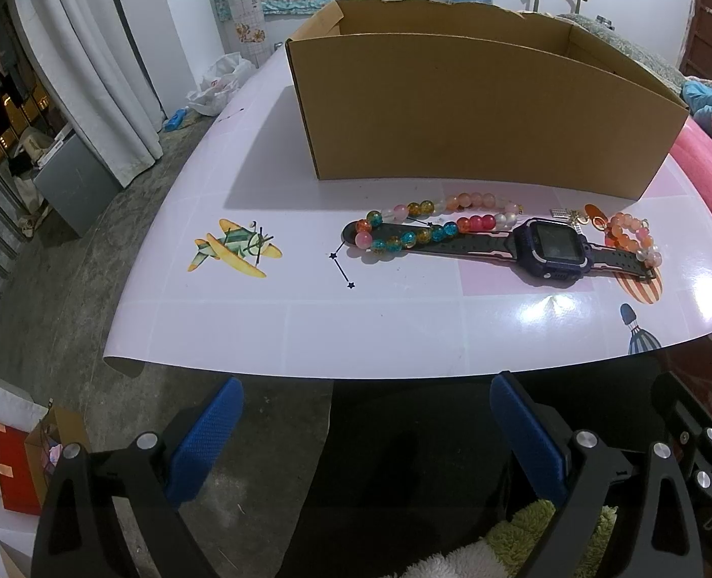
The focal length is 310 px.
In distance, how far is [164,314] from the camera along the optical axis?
0.182 metres

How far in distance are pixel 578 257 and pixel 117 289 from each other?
1.143 metres

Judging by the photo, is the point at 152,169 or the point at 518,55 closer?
the point at 518,55

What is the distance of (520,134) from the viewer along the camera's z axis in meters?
0.169

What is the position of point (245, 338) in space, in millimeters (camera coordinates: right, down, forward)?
(-64, 28, 169)

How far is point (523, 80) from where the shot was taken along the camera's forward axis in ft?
0.434

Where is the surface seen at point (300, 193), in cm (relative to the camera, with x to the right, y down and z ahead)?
(-4.1, -7.1, 22.2)

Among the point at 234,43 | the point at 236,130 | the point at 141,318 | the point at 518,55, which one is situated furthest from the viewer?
the point at 234,43

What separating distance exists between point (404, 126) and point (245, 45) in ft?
6.339

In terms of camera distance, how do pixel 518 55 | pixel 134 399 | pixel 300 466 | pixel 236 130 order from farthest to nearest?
pixel 134 399
pixel 300 466
pixel 236 130
pixel 518 55

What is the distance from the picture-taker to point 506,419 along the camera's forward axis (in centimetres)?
9.0

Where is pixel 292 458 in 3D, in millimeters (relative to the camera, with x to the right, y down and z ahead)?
(-135, 352, 572)

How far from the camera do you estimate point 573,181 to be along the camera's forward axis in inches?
7.69

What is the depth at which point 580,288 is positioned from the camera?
0.162 metres

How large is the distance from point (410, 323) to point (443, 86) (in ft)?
0.456

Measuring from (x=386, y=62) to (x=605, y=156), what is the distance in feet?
0.583

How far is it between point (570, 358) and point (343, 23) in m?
0.390

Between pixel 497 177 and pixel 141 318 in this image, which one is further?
pixel 497 177

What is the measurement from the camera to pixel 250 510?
515 millimetres

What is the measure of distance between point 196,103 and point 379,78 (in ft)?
5.120

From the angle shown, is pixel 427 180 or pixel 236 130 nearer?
pixel 427 180

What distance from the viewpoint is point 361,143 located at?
19.5 centimetres

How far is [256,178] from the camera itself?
0.779 ft
